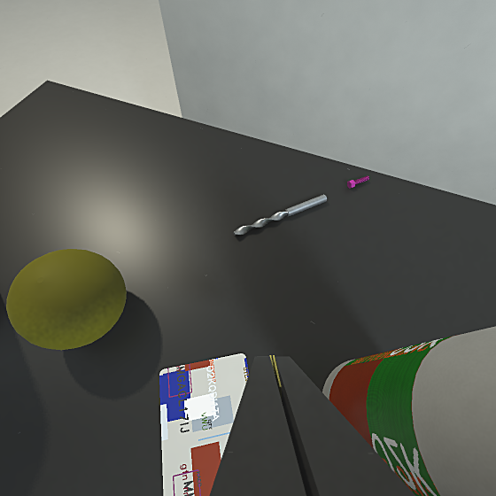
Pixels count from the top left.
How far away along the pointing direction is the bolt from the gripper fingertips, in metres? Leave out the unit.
0.12
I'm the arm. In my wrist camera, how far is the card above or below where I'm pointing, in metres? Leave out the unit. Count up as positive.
-0.05
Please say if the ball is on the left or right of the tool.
left
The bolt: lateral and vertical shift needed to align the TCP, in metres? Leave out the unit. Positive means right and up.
0.09, 0.11
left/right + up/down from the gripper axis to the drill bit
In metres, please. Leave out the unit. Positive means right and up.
0.02, 0.08
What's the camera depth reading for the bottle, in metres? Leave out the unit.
0.07
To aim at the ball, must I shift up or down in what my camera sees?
up
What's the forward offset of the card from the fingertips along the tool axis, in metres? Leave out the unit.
0.03
